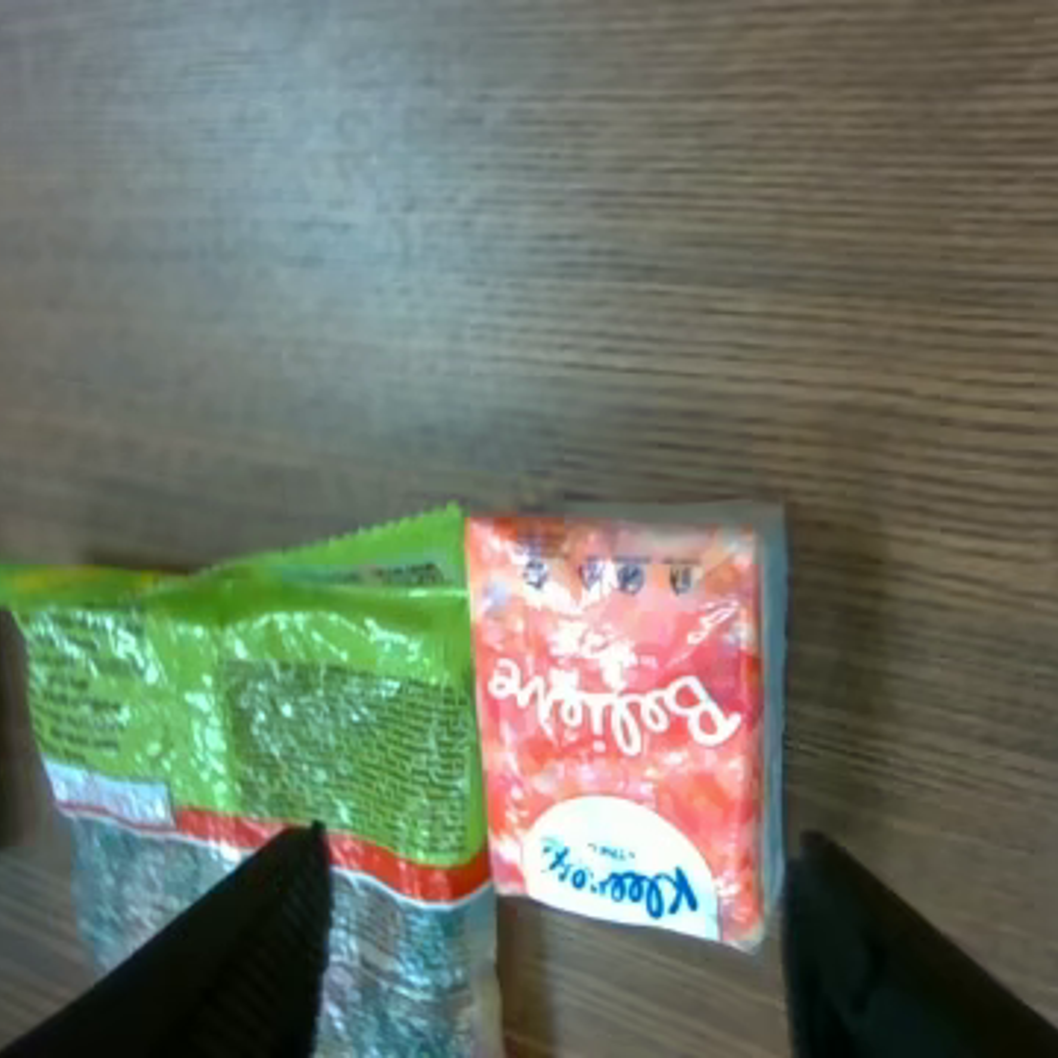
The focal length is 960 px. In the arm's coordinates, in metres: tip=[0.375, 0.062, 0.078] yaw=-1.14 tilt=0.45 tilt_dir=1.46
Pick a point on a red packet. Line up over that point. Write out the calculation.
Red packet: pixel (627, 606)
Going straight down, the gripper lands at: (704, 680)
Gap right in the image ~ -0.013 m
Gap up in the image ~ 0.010 m
Image right, in the arm's axes = (cos(yaw), sin(yaw)) = (cos(-1.14), sin(-1.14)) = (0.418, -0.909)
Image up, in the arm's axes = (-sin(yaw), cos(yaw)) = (0.909, 0.418)
Move = gap right * image right + gap up * image up = -0.013 * (0.418, -0.909) + 0.010 * (0.909, 0.418) = (0.004, 0.016) m
Goal = tip + move = (0.375, 0.062) + (0.004, 0.016) = (0.379, 0.078) m
Distance to move = sqrt(0.004**2 + 0.016**2) = 0.016 m
Lined up already (within 0.02 m)? 0.016 < 0.02, so yes
